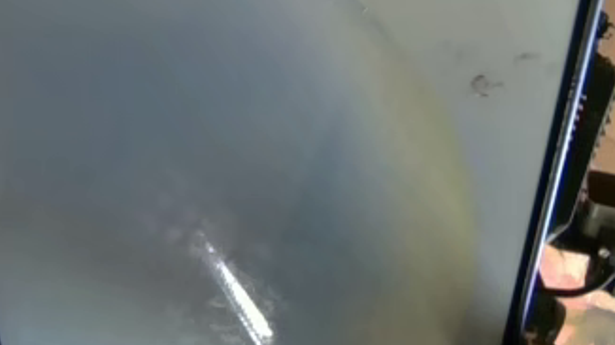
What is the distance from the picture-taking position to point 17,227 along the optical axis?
0.256 ft

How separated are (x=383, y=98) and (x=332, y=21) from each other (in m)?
0.011

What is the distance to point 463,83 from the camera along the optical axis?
2.87 inches

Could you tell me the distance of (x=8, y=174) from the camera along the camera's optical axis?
7.5 cm

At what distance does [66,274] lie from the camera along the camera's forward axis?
82 millimetres

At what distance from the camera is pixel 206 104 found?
7.3 centimetres

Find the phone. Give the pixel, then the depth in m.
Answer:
[236,136], 0.075 m

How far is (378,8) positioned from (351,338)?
47 millimetres

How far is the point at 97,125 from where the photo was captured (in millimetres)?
73

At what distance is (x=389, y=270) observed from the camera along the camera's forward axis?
85 millimetres

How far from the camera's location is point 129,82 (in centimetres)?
7.1

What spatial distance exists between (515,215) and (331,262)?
0.081ft

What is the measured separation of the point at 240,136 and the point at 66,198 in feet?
0.079

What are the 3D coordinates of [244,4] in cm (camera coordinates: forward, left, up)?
(6.7, 0.7, 1.9)

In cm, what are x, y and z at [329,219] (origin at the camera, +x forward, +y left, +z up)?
(8.1, -0.3, -0.6)
